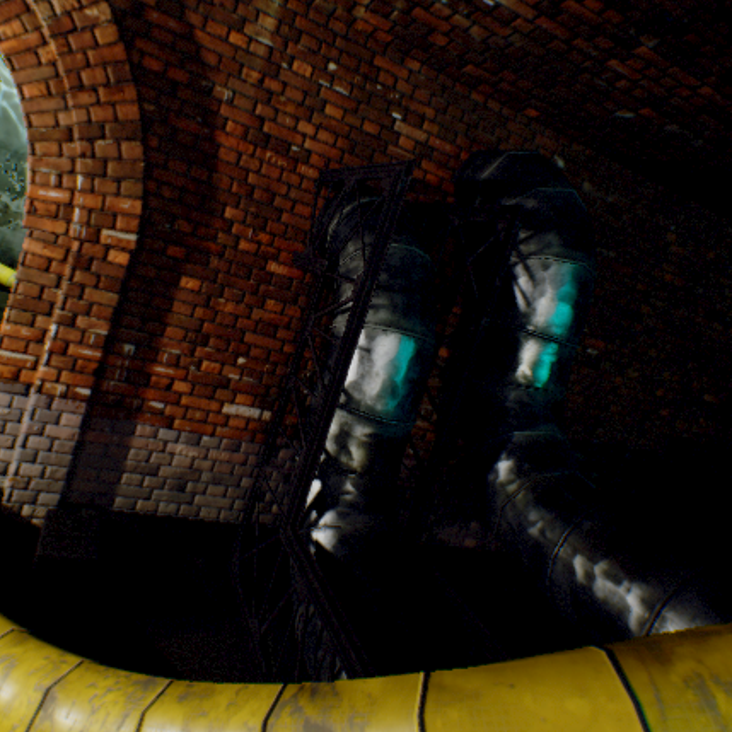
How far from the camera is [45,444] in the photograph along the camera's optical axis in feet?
11.4

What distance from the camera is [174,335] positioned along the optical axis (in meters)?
3.72

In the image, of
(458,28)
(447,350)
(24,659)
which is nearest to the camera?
(24,659)

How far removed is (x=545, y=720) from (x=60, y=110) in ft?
12.0

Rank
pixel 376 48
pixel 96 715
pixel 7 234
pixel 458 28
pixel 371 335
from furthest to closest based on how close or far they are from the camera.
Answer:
pixel 7 234 → pixel 376 48 → pixel 458 28 → pixel 371 335 → pixel 96 715

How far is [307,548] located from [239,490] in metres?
1.61

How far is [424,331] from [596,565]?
4.49 ft

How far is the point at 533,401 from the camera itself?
3.46m

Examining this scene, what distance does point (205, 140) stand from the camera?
342 cm

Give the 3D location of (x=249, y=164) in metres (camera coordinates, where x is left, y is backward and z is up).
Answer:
(0.81, -3.58, 1.40)

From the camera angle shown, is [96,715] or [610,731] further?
[96,715]

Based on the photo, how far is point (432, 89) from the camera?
398 cm

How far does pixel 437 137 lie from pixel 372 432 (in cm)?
242

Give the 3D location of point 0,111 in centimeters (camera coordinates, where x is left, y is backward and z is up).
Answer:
(744, -999, 517)

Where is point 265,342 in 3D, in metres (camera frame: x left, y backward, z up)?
(0.76, -4.01, 0.19)

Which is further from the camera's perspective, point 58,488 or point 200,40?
point 58,488

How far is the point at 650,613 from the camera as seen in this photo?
8.02 ft

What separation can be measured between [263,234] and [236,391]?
1.18m

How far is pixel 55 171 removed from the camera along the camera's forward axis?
10.3 ft

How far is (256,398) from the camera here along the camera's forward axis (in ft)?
13.5

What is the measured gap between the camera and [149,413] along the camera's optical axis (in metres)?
3.81

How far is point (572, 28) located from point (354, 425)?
2761mm

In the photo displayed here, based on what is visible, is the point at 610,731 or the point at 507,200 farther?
the point at 507,200
